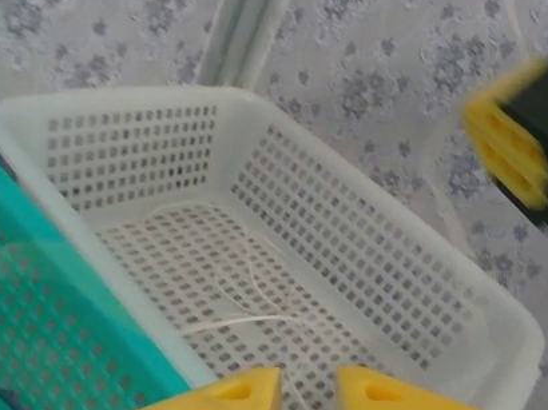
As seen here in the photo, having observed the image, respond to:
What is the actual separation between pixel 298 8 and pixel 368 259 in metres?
0.233

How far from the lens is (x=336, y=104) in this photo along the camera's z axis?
47.3cm

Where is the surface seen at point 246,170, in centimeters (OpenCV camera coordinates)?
(-2.6, -3.4, 51.7)

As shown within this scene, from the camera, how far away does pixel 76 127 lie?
386 millimetres

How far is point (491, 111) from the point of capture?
218 mm

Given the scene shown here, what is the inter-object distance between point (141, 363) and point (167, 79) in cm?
30.8

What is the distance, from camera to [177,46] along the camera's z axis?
18.30 inches

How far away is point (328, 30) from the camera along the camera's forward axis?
1.502 feet

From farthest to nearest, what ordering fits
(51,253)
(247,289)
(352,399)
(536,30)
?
(247,289) > (536,30) > (51,253) > (352,399)

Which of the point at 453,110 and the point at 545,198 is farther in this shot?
the point at 453,110

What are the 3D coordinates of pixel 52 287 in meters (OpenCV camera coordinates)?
(-0.110, 0.041, 0.266)

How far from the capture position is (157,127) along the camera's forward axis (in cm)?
44.6

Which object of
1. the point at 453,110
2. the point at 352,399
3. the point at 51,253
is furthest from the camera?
the point at 453,110

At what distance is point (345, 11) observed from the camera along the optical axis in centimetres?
44.4

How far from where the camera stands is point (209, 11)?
466 mm

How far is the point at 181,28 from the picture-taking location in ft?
1.489

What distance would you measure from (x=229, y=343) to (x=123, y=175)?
16.4cm

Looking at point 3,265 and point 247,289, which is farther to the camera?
point 247,289

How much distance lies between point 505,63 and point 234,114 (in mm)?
243

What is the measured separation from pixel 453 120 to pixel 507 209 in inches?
3.21

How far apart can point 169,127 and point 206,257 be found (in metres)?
0.116

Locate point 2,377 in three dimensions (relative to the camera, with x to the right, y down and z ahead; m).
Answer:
(-0.150, 0.095, 0.297)

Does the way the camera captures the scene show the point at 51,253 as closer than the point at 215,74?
Yes
